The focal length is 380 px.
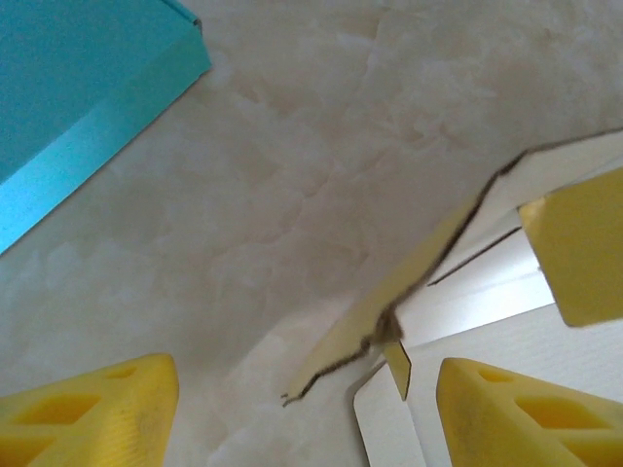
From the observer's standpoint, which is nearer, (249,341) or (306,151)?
(249,341)

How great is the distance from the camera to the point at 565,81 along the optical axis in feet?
0.898

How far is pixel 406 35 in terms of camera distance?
257mm

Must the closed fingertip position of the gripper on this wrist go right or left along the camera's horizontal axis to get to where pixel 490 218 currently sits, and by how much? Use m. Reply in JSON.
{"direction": "right", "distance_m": 0.035}

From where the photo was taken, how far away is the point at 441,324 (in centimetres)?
20.2

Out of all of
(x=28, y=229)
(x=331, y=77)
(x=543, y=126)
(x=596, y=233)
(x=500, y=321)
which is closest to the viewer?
(x=596, y=233)

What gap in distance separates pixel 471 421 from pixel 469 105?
22.5cm

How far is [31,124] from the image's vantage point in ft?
0.529

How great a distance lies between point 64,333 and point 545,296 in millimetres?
250

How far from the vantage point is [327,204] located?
0.686 feet

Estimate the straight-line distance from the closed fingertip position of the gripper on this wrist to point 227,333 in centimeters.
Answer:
9.5

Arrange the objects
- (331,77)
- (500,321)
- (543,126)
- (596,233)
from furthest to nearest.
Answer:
(543,126), (331,77), (500,321), (596,233)

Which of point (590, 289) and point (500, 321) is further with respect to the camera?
point (500, 321)

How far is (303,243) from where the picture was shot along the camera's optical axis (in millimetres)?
200

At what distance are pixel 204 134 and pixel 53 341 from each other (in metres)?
0.123

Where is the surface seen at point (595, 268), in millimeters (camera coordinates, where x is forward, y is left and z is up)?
(67, -51, -6)

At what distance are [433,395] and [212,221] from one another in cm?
14.1

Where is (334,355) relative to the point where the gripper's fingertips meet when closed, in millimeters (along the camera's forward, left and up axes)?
(93, -14, -24)

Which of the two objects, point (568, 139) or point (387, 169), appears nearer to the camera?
point (387, 169)

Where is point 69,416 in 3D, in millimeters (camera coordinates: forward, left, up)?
(73, 45, -35)

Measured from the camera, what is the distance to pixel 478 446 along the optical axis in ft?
0.244

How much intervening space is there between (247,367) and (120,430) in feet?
0.371

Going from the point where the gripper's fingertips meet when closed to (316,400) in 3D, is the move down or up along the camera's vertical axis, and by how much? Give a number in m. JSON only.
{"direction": "down", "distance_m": 0.043}

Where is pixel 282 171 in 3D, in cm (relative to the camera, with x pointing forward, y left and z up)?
(21.0, 1.2, 3.6)

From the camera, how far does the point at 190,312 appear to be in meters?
0.180

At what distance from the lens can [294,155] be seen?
214 mm

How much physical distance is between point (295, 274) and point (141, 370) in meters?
0.118
